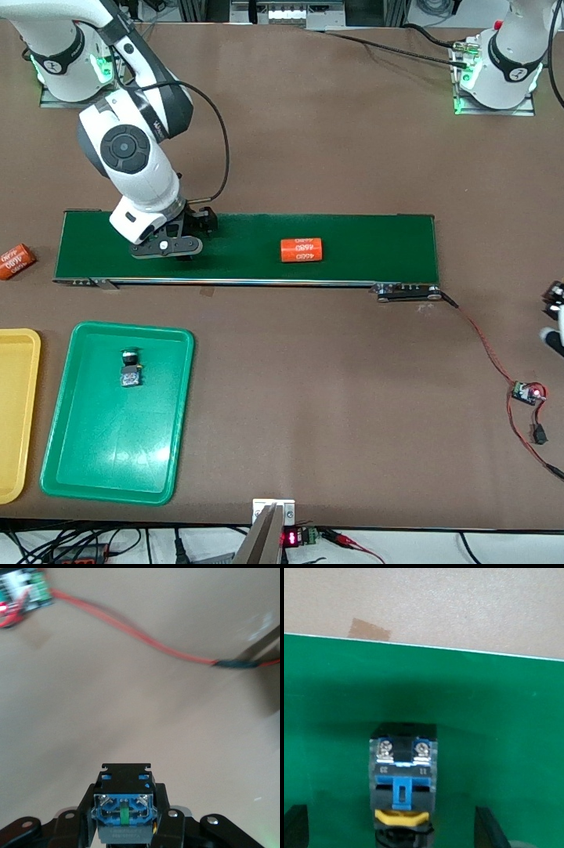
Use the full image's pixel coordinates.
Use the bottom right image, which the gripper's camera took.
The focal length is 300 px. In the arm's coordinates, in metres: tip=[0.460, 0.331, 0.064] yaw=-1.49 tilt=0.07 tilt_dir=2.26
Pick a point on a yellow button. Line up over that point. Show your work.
Yellow button: pixel (402, 817)
Going straight down, the gripper lands at: (394, 815)
Gap right in the image ≈ 0.007 m
Gap up in the image ≈ 0.014 m
Image right, in the arm's axes = (cos(yaw), sin(yaw)) = (cos(-1.49), sin(-1.49)) = (0.081, -0.997)
Image up, in the arm's axes = (-sin(yaw), cos(yaw)) = (0.997, 0.081)
Move = gap right * image right + gap up * image up = 0.007 * (0.081, -0.997) + 0.014 * (0.997, 0.081) = (0.015, -0.006) m
New position = tip + move = (0.460, 0.331) + (0.015, -0.006) = (0.475, 0.325) m
Distance to move = sqrt(0.015^2 + (-0.006)^2) = 0.016 m
Lined up before moving (within 0.02 m)? 0.016 < 0.02, so yes
